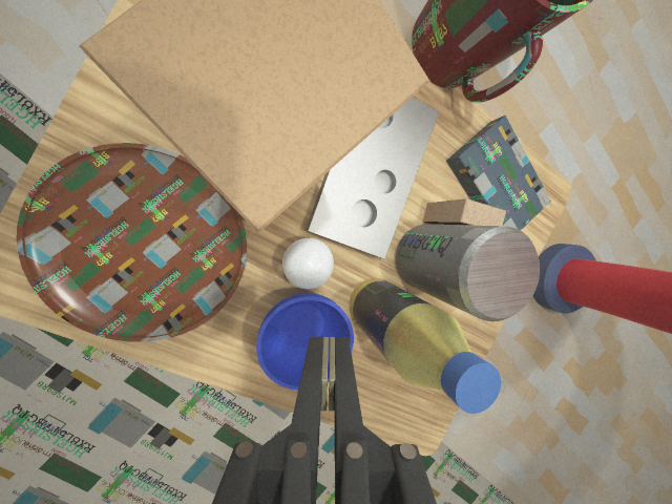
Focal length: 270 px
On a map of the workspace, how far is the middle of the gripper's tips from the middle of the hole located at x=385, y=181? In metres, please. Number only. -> 0.133
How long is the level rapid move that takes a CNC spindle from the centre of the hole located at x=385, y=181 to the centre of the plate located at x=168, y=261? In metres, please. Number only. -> 0.226
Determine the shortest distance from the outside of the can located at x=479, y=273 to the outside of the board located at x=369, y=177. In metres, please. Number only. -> 0.015
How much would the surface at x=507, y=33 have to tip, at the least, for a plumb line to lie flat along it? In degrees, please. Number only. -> 1
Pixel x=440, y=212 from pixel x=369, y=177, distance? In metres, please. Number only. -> 0.082
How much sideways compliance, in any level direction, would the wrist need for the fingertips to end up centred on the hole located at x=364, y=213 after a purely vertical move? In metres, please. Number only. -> 0.095
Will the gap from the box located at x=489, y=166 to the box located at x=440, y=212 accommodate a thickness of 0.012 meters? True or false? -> True
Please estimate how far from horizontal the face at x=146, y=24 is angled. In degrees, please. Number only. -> 0
